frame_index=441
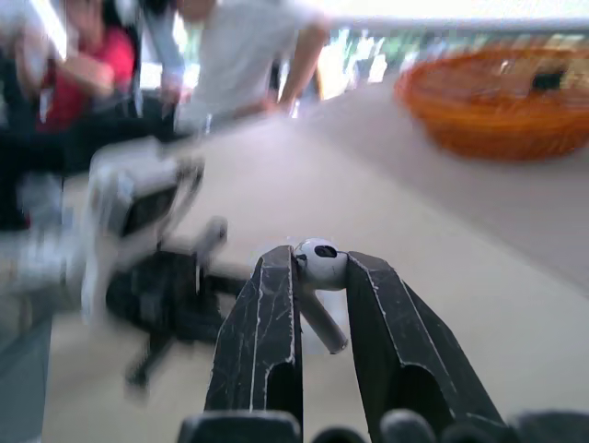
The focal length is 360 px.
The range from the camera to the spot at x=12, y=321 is 25.1cm.
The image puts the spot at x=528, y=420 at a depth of 4.8cm.
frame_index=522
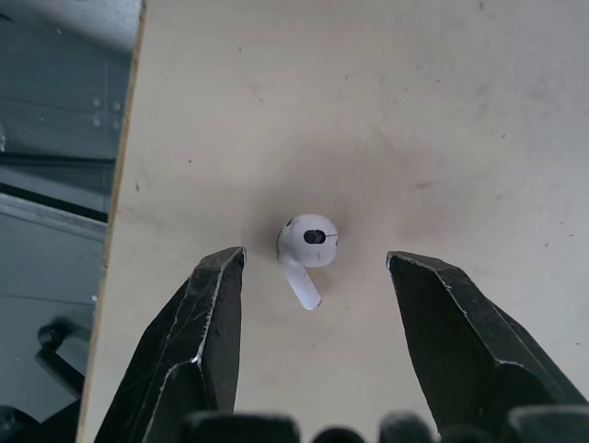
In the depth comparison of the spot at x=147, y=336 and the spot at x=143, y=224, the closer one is the spot at x=147, y=336.
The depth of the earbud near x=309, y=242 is 10.7cm.
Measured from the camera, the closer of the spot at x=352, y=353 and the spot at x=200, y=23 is the spot at x=200, y=23.
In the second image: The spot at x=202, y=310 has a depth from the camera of 6.8cm.
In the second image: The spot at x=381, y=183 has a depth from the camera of 10.5cm.
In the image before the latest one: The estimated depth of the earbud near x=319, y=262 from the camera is 9.7cm.
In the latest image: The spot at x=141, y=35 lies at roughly 9.1cm from the camera.
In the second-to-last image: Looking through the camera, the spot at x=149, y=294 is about 21.1cm away.
